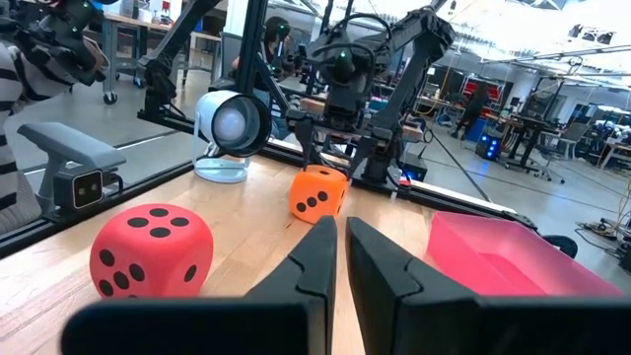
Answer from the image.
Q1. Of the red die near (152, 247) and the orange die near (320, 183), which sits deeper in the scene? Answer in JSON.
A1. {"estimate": "orange die"}

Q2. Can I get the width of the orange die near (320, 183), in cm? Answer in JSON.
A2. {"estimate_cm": 8.8}

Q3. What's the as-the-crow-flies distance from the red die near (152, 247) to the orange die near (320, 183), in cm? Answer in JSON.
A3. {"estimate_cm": 29.1}

